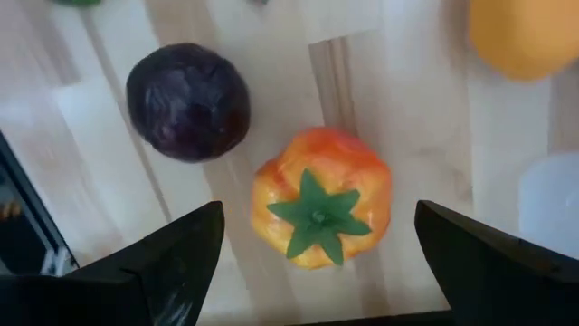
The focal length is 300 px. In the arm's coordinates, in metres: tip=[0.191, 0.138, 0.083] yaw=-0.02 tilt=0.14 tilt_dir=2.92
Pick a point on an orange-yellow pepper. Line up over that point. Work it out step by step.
Orange-yellow pepper: pixel (320, 205)
Where the gripper would land: (324, 182)
Gap right in the picture ≈ -0.001 m
Gap up in the picture ≈ -0.011 m
Picture right, in the arm's axes = (cos(yaw), sin(yaw)) = (cos(-0.02), sin(-0.02)) = (1.000, -0.020)
Picture up, in the arm's axes = (-sin(yaw), cos(yaw)) = (0.020, 1.000)
Move = gap right · picture right + gap up · picture up = -0.001 · (1.000, -0.020) + (-0.011) · (0.020, 1.000) = (-0.001, -0.011) m
New position = tip + move = (0.191, 0.138) + (-0.001, -0.011) = (0.190, 0.127) m
Length of the move = √((-0.001)² + (-0.011)²) = 0.011 m
Already lined up (within 0.02 m)? 0.011 < 0.02, so yes
